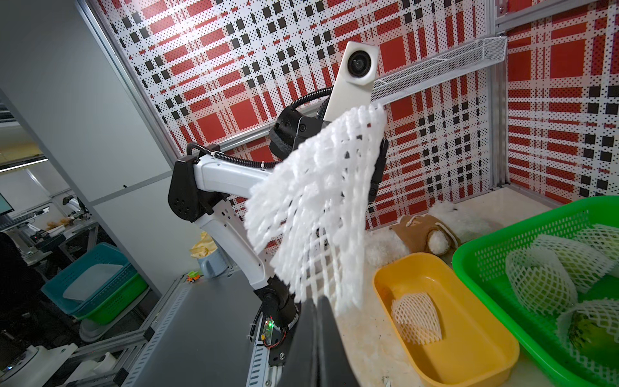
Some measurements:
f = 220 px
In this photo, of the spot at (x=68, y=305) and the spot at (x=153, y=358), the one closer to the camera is the spot at (x=153, y=358).
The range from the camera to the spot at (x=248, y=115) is 680 millimeters.
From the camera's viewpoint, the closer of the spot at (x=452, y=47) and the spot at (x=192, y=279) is the spot at (x=452, y=47).
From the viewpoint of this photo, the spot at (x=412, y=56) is 634 millimeters away.
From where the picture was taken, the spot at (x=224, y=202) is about 454 millimeters away.
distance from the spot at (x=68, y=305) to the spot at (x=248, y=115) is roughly 1144 millimeters
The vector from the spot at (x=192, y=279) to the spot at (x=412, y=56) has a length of 1064 millimeters.
